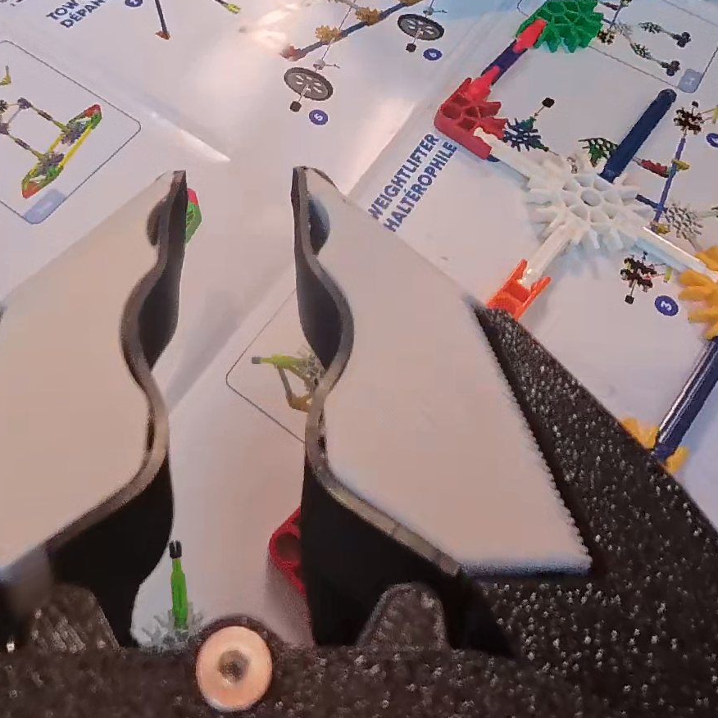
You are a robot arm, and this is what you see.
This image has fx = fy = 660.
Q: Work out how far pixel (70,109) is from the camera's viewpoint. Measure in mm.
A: I'd say 204 mm.
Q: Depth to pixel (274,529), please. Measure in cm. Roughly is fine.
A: Its depth is about 17 cm.
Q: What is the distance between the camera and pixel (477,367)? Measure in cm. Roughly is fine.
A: I'd estimate 9 cm.
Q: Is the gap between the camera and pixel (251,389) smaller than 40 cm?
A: Yes
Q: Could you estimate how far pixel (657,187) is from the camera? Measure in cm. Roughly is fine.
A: Maybe 24 cm.
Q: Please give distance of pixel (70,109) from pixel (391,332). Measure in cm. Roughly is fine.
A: Roughly 17 cm in a straight line.
